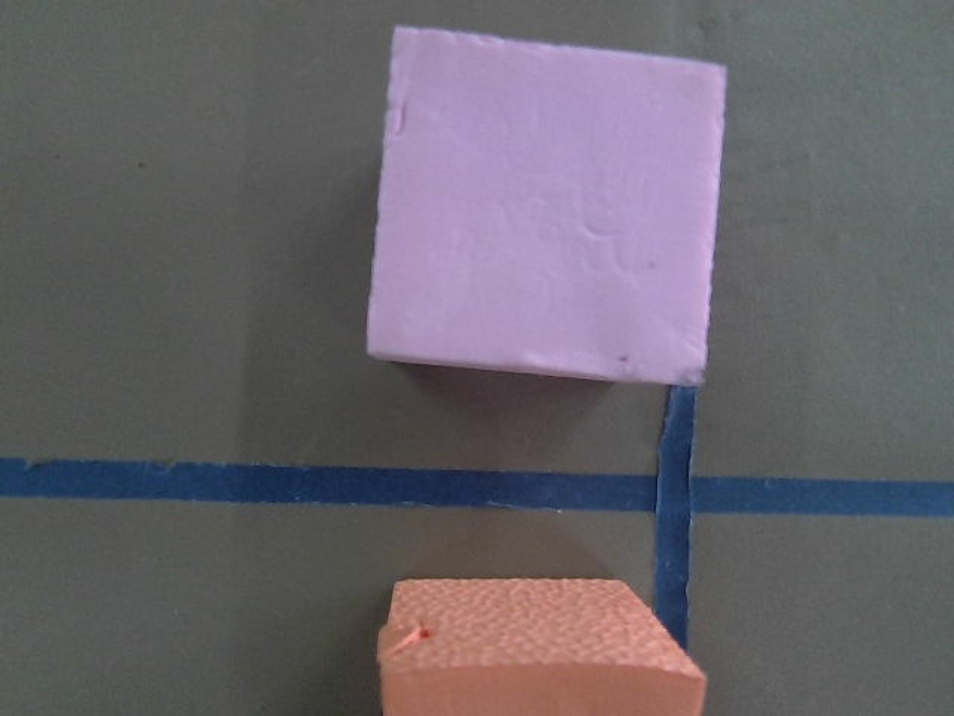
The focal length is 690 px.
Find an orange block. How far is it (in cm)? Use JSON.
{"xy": [537, 651], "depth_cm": 13.1}
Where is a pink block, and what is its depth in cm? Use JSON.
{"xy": [546, 223], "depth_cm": 12.6}
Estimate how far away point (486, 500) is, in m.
0.182
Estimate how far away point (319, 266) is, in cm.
18.0
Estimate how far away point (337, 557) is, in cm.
17.8
